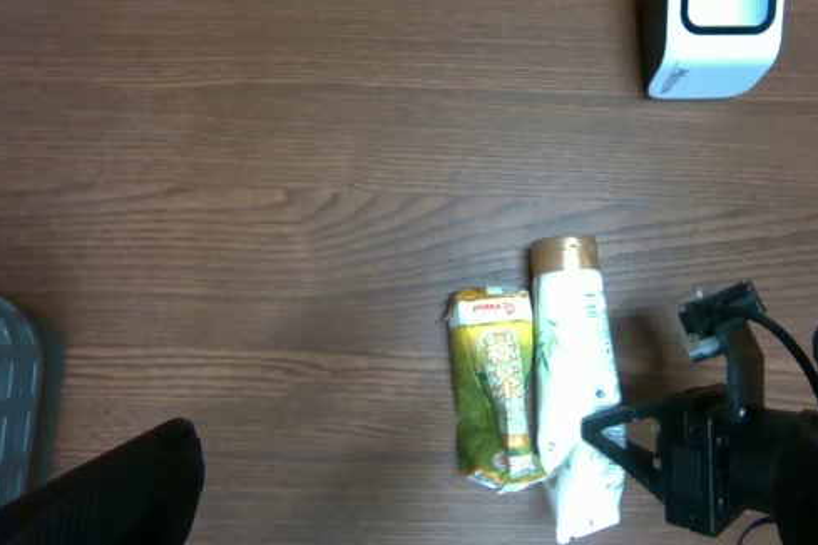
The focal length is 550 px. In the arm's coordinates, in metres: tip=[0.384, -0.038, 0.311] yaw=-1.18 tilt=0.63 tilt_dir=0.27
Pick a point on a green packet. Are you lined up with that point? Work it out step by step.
Green packet: pixel (492, 330)
Spot straight below the gripper: (437, 374)
Error right in the picture: about 0.035 m
Error up in the picture: about 0.032 m
Picture right, in the arm's axes = (cos(yaw), sin(yaw)) = (cos(-1.18), sin(-1.18)) = (0.381, -0.925)
Picture up, in the arm's axes = (-sin(yaw), cos(yaw)) = (0.925, 0.381)
Move = error right * picture right + error up * picture up = 0.035 * (0.381, -0.925) + 0.032 * (0.925, 0.381) = (0.043, -0.020) m
Goal = tip + move = (0.384, -0.038) + (0.043, -0.020) = (0.427, -0.058) m
Distance to move = sqrt(0.043^2 + (-0.020)^2) = 0.047 m
Lined up (within 0.02 m)? 0.047 >= 0.02, so no
